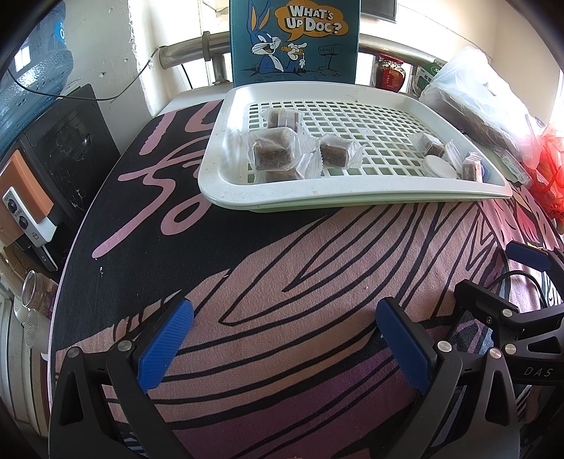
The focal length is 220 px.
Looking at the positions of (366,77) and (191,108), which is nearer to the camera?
(191,108)

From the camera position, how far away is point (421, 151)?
0.618ft

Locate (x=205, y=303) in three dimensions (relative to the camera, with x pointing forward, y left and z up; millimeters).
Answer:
(115, 45, -38)

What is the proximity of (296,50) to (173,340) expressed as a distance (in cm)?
48.1

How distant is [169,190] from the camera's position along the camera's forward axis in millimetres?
171

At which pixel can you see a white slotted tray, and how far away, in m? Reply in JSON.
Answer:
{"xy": [226, 191], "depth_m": 0.117}

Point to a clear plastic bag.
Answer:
(476, 95)

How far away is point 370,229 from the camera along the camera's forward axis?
5.73 inches

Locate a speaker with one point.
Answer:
(25, 208)

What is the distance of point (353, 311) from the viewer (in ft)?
0.37

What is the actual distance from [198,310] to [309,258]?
73 millimetres

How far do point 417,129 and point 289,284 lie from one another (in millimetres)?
283

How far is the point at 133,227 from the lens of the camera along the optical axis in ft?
0.48

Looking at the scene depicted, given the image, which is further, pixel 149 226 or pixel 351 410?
pixel 149 226

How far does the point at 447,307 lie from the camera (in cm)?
10.7

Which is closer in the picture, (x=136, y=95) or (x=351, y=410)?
(x=351, y=410)

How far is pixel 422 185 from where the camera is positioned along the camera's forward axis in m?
0.12

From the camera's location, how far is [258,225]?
14.7 centimetres

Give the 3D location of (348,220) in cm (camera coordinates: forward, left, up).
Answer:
(15.0, -4.7, 1.2)

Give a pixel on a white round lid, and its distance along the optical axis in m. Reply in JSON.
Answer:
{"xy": [439, 168], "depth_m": 0.157}

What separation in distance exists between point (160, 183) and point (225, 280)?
0.12 metres
